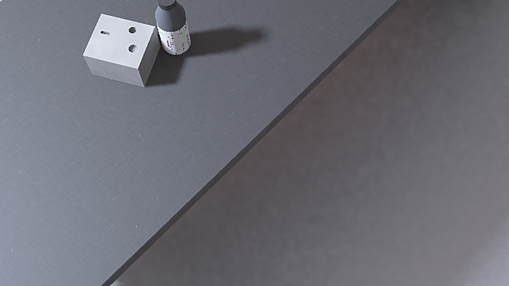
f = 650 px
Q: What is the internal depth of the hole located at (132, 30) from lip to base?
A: ~10 millimetres.
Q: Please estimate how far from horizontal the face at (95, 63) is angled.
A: ~90 degrees.
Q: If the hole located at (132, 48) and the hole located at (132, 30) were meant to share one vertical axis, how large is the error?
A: ~37 millimetres.
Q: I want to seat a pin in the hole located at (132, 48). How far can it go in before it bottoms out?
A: ~8 millimetres.
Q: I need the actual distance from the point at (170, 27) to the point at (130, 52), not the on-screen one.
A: ~86 millimetres.
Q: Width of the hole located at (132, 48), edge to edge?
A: ~15 millimetres.
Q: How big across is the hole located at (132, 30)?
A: ~13 millimetres.
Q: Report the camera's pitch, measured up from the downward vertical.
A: ~23 degrees.
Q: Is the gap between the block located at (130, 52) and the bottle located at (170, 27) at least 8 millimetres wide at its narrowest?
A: No.
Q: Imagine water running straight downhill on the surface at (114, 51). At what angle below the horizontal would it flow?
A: ~0 degrees.
